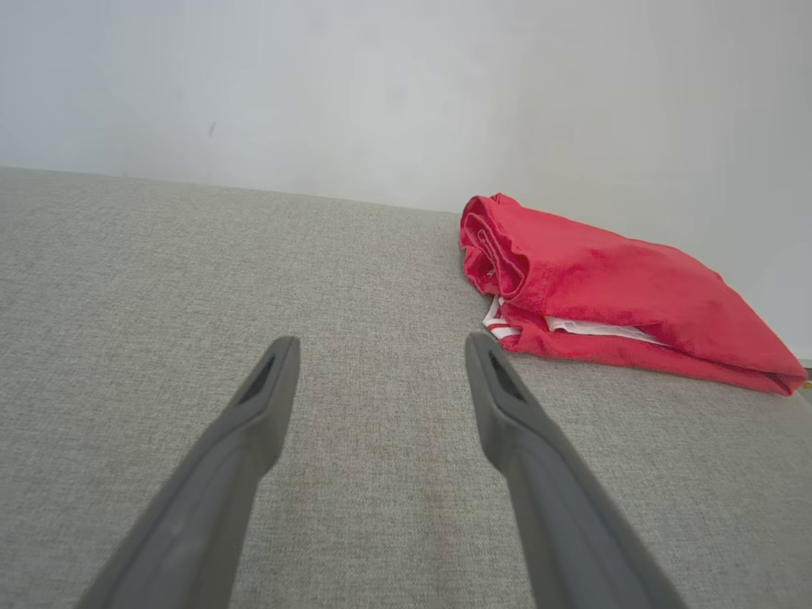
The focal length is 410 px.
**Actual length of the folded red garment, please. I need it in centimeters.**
At full length, the folded red garment measures close to 22.2 cm.

